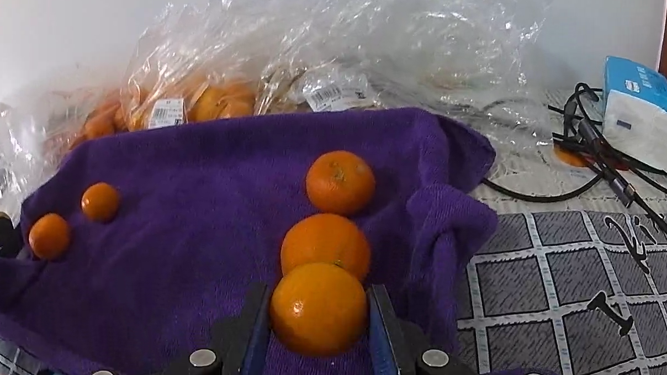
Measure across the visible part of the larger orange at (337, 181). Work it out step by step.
Physical size ≈ 4.0 cm
Opposite edges: (306, 176), (374, 187)
Apparent size = sqrt((374 - 306)^2 + (187 - 176)^2) = 69 px
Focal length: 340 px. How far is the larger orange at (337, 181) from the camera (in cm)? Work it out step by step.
Distance from the camera = focal length * physical size / apparent size = 340 * 4.0 / 69 = 19.7 cm
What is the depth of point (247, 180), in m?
0.245
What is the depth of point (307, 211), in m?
0.211
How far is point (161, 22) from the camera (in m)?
0.300
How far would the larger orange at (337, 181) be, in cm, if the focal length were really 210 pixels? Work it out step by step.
Distance from the camera = focal length * physical size / apparent size = 210 * 4.0 / 69 = 12.2 cm
